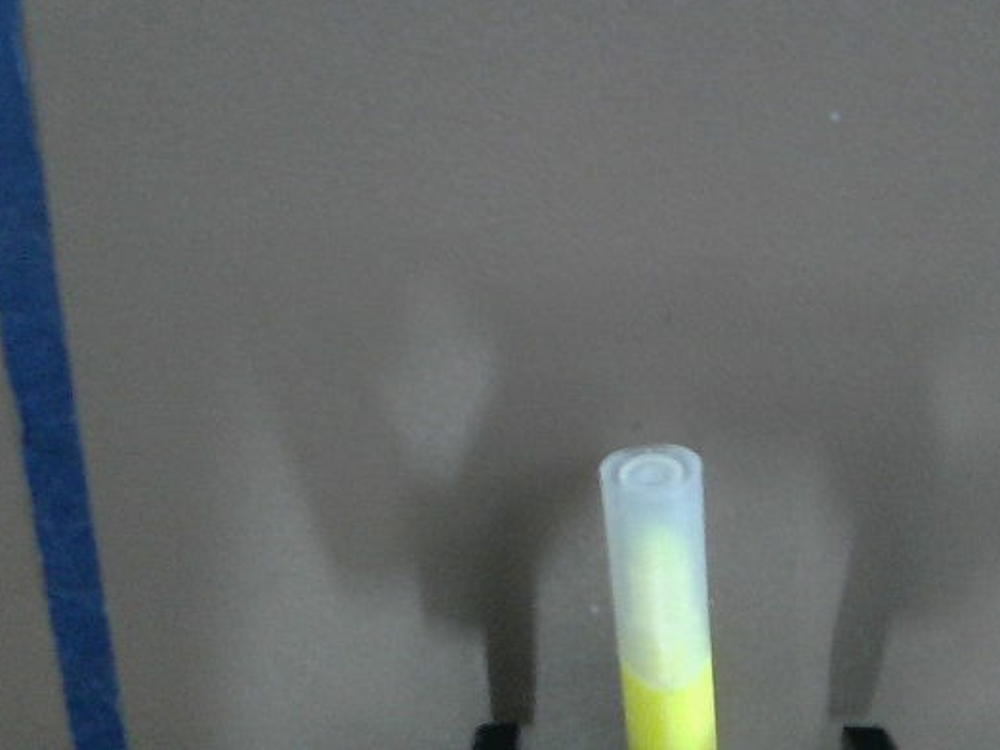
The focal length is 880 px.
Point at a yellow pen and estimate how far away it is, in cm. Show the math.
Location: (649, 483)
Endpoints: (612, 601), (707, 596)
Size in the image = sqrt((707 - 612)^2 + (601 - 596)^2) = 95 px
Real size ≈ 1.6 cm
Distance = focal length * real size / size in the image = 880 * 1.6 / 95 = 14.8 cm
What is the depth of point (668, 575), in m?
0.140
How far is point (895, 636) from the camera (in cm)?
15.8
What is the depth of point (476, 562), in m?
0.151
